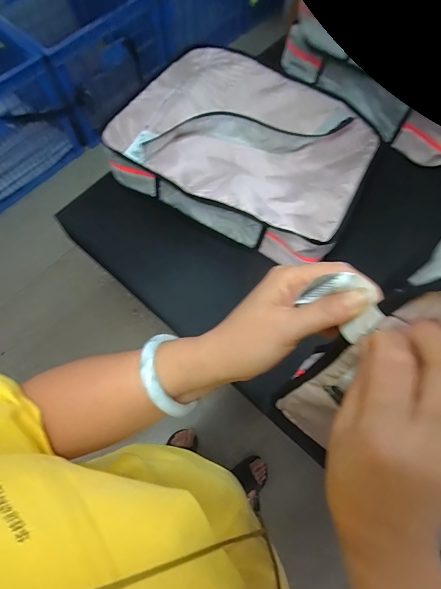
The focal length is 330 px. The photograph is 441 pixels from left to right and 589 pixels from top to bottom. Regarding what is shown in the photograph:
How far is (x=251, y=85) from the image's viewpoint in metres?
0.694

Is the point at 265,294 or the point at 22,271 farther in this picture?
the point at 22,271

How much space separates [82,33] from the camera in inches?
52.54

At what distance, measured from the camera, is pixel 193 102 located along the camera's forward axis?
660mm

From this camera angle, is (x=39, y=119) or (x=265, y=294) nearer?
(x=265, y=294)

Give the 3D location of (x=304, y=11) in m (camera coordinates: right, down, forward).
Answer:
(0.183, -0.615, 0.711)

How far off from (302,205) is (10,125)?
1.414 m

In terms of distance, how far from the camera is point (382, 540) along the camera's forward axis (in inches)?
6.95

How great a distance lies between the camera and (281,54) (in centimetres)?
86.1

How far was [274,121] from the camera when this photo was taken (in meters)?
0.678

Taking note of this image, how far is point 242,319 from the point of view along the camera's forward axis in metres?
0.238

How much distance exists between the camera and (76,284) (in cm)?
147.6

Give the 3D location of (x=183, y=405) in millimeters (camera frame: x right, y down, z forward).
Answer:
(-31, 94, 276)

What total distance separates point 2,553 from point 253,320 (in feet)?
0.601

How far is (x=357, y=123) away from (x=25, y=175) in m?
1.608

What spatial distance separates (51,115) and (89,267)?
2.328 feet

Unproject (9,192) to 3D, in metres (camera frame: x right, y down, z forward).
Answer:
(-1.030, -0.495, 1.594)

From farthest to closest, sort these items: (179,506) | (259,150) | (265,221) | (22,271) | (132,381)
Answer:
(22,271) > (259,150) > (265,221) > (132,381) > (179,506)

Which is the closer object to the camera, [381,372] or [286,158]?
[381,372]

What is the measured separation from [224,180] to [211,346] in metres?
0.445

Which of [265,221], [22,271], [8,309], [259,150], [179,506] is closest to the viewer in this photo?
[179,506]

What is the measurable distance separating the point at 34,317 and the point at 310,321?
146.9 cm

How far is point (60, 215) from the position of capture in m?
0.711
